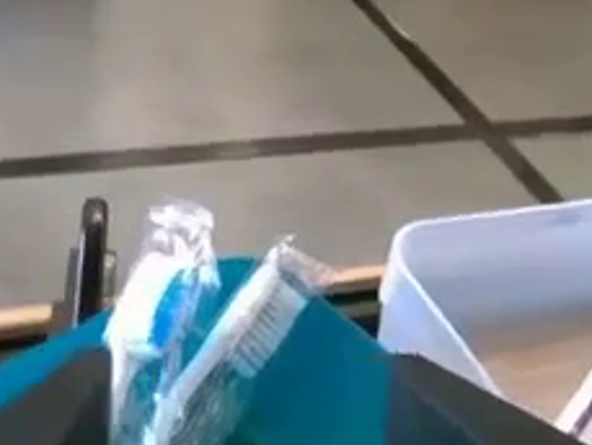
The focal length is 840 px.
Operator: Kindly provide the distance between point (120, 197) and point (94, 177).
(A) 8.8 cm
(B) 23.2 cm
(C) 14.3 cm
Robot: (A) 8.8 cm
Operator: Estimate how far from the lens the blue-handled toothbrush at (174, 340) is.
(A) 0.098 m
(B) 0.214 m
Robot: (B) 0.214 m
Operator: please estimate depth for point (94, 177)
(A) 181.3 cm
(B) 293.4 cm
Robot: (A) 181.3 cm
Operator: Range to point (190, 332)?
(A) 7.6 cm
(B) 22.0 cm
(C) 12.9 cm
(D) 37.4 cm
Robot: (B) 22.0 cm
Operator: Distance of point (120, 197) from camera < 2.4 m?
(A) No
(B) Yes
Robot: (B) Yes
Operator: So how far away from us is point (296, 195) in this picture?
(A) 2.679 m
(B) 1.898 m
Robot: (B) 1.898 m
